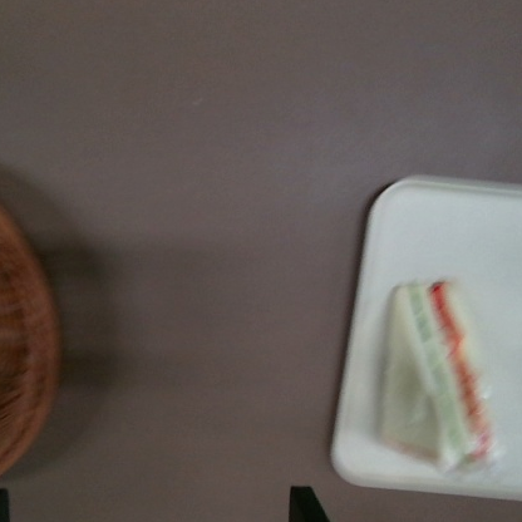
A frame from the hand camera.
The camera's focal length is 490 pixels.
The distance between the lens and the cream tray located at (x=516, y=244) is thirty-nine centimetres.
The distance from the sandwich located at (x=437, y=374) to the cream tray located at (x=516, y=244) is twelve centimetres.
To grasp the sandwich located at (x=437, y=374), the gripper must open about eight centimetres.
